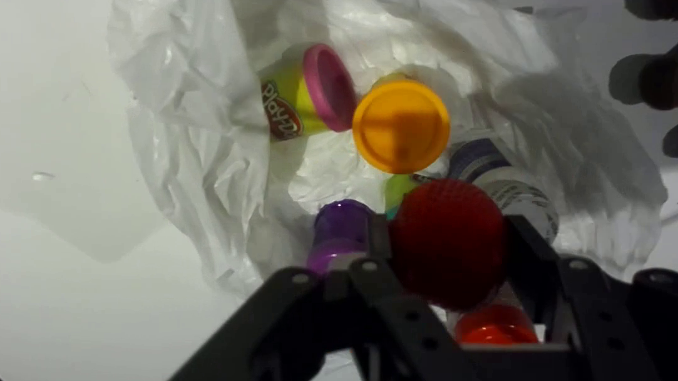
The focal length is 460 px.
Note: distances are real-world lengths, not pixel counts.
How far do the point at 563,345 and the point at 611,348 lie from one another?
0.047 feet

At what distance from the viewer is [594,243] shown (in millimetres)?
289

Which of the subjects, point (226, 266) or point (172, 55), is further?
point (226, 266)

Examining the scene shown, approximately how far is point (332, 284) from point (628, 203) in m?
0.23

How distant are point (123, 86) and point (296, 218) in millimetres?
142

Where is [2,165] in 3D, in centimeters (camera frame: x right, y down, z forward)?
(-24.5, -1.9, 35.0)

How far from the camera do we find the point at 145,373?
18.59 inches

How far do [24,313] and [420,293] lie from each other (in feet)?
1.40

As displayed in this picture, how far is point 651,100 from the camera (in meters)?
0.25

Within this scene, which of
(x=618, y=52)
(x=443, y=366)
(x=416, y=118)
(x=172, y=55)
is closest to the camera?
(x=443, y=366)

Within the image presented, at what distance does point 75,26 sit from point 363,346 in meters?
0.28

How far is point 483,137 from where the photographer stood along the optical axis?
28.2cm

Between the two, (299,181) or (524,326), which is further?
(299,181)

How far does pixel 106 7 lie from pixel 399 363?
0.28m

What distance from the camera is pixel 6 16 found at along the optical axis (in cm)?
28.9

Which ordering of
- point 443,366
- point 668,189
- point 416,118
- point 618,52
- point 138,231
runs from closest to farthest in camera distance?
1. point 443,366
2. point 416,118
3. point 618,52
4. point 668,189
5. point 138,231

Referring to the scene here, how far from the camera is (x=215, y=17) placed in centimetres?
17.5

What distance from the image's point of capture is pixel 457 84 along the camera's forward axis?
27.0cm

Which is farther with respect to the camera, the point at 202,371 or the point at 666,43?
the point at 666,43

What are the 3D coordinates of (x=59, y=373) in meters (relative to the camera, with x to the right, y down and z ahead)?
(-0.282, 0.186, 0.486)

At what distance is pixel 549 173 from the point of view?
0.939 feet

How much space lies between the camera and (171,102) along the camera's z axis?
19.8cm

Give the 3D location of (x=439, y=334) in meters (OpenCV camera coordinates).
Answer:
(0.020, 0.028, 0.090)
